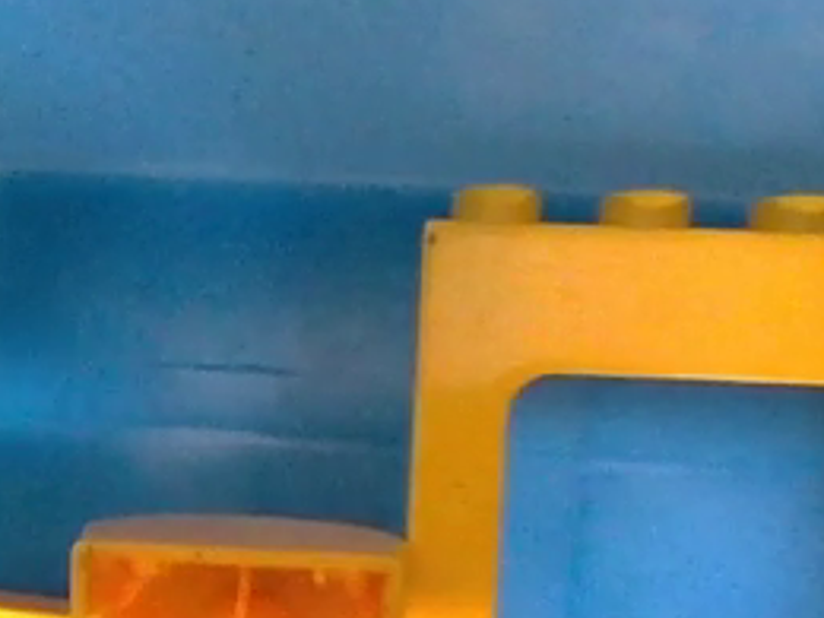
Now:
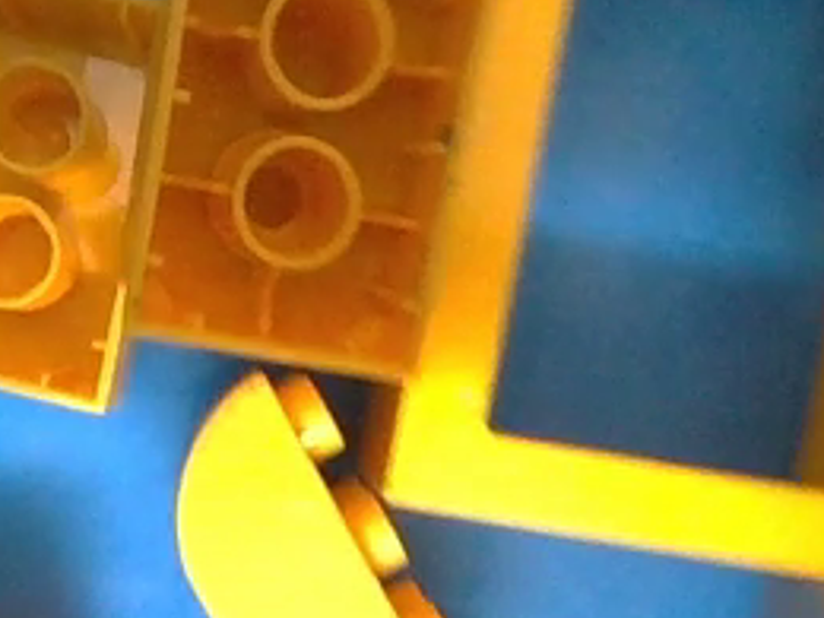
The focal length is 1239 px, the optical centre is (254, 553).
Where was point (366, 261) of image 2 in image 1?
out of view
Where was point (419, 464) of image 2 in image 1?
out of view
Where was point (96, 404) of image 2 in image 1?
out of view
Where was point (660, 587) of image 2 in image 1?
out of view
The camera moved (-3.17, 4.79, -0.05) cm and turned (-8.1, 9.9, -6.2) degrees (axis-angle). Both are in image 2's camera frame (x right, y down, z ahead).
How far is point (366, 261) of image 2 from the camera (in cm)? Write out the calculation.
Match in image 1: out of view, so can't triangulate
Estimated depth ≈ 13.1 cm
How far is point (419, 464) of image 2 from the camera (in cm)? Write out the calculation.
Match in image 1: out of view, so can't triangulate
Estimated depth ≈ 14.2 cm
